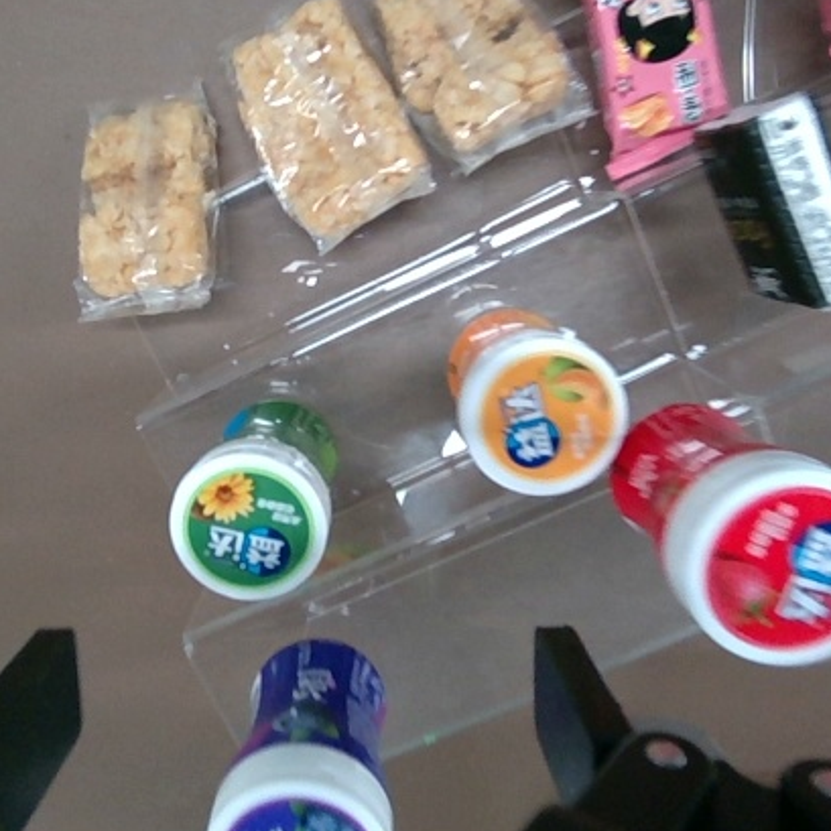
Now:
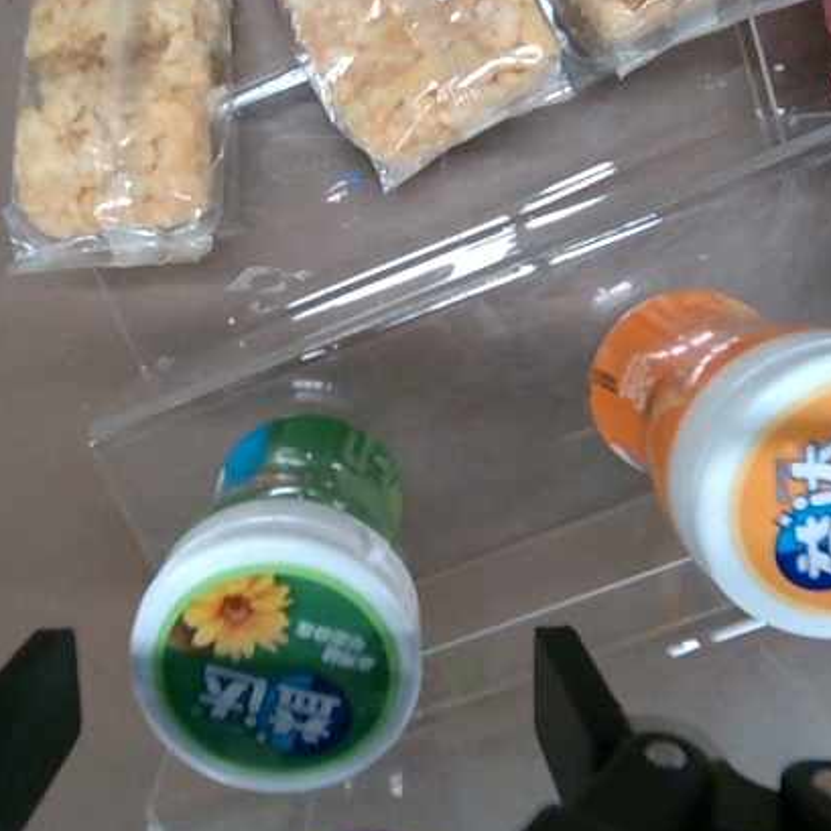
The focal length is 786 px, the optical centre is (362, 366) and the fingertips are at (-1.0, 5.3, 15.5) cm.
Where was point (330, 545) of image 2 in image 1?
[273, 457]
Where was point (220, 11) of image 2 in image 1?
[208, 140]
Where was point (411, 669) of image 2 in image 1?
[321, 524]
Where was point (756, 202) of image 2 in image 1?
[553, 249]
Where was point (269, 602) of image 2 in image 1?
[242, 488]
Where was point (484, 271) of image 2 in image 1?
[386, 302]
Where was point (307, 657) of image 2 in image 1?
[264, 518]
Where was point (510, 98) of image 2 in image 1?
[397, 191]
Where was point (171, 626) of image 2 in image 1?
[191, 505]
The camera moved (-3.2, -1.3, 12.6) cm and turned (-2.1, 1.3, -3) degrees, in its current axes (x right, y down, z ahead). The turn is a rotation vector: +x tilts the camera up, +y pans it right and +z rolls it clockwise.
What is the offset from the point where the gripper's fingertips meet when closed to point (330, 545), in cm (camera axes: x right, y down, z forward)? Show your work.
In image 1: (273, 457)
Lens distortion: small
With the camera's turn undone = (273, 457) rotated by (2.1, -1.3, 3) degrees = (251, 423)
Disparity in y = 423 - 545 = -122 px
Pixels from centre = 423 - 366 = 57 px
Depth = (focal length * move down - pixels from centre * move ahead) / disparity = (786 * (-1.3) - 57 * 12.6) / (-122) = (-1021.8 - 718.2) / (-122) = -1740 / (-122) = 14.3 cm
Right of the camera = (x - centre x) * depth / focal length = (330 - 362) * 14.3 / 786 = -0.6 cm
Down from the camera = (y - centre y) * depth / focal length = (545 - 366) * 14.3 / 786 = 3.3 cm
Offset = (right, down, depth) - fingertips = (-0.6, 3.3, 14.3) - (-1.0, 5.3, 15.5) = (0.4, -2.0, -1.2) cm
Is that point where the fingertips would close? no
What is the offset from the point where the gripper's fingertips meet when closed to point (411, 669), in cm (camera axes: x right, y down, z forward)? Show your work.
In image 1: (321, 524)
Lens distortion: small
With the camera's turn undone = (321, 524) rotated by (2.1, -1.3, 3) degrees = (296, 492)
Disparity in y = 492 - 669 = -177 px
Pixels from centre = 492 - 366 = 126 px
Depth = (focal length * move down - pixels from centre * move ahead) / disparity = (786 * (-1.3) - 126 * 12.6) / (-177) = (-1021.8 - 1587.6) / (-177) = -2609.4 / (-177) = 14.7 cm
Right of the camera = (x - centre x) * depth / focal length = (411 - 362) * 14.7 / 786 = 0.9 cm
Down from the camera = (y - centre y) * depth / focal length = (669 - 366) * 14.7 / 786 = 5.7 cm
Offset = (right, down, depth) - fingertips = (0.9, 5.7, 14.7) - (-1.0, 5.3, 15.5) = (1.9, 0.4, -0.8) cm
Is that point where the fingertips would close? yes
